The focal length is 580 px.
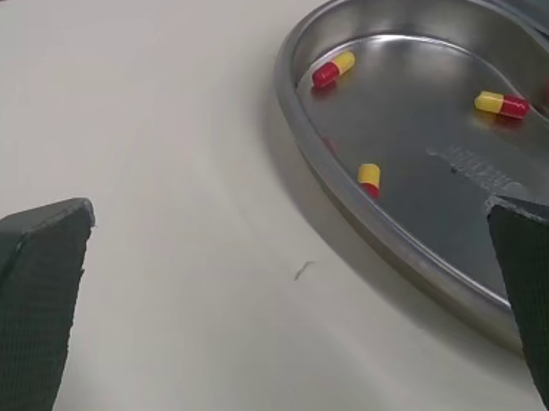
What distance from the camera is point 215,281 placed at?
170 millimetres

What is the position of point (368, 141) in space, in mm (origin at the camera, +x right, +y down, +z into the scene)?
(35, -24, 215)

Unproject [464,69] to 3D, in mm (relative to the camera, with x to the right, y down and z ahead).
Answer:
(80, -57, 242)

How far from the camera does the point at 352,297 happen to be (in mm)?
169

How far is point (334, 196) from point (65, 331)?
10.8 cm

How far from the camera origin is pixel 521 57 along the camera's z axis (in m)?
0.231

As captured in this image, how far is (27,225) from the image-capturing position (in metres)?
0.078

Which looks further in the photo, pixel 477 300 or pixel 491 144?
pixel 491 144

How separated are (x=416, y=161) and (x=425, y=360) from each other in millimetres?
79

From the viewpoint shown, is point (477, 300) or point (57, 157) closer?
point (477, 300)

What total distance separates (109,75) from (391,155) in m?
0.116

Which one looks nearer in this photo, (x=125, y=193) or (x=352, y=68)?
(x=125, y=193)

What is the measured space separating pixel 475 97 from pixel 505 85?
15 mm

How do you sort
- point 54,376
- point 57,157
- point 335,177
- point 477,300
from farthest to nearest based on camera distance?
point 57,157 > point 335,177 > point 477,300 > point 54,376

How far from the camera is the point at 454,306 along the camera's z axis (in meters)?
0.161

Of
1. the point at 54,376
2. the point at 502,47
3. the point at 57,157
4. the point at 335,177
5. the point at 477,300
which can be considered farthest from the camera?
the point at 502,47

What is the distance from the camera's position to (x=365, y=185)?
19.2cm

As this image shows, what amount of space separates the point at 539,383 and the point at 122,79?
0.611 feet

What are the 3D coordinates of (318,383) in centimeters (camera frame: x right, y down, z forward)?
(1.1, 4.6, 15.2)

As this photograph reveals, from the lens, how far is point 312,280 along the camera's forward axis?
0.172 metres

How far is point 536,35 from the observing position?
225 mm

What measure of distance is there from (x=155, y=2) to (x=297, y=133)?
121mm

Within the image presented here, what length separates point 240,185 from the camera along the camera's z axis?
194 millimetres
